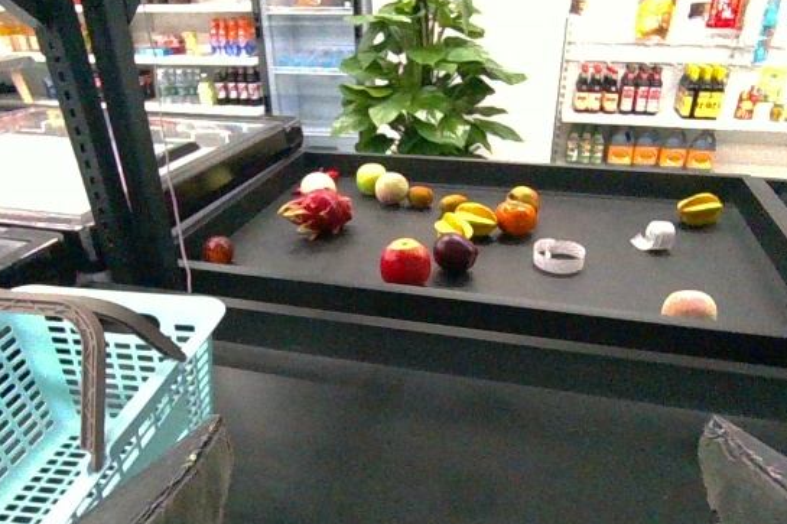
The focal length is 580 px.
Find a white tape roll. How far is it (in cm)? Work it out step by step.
Location: (561, 254)
Edge pixels: (531, 253), (584, 262)
Span in the image = sqrt((584 - 531)^2 + (262 - 253)^2) = 54 px
Real span: about 10.2 cm
Distance from the camera = focal length * real span / span in the image = 580 * 10.2 / 54 = 109.6 cm
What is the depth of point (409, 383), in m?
0.815
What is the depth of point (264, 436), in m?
0.726
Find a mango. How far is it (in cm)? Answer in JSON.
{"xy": [690, 305], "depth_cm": 90.9}
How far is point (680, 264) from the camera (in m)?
1.118
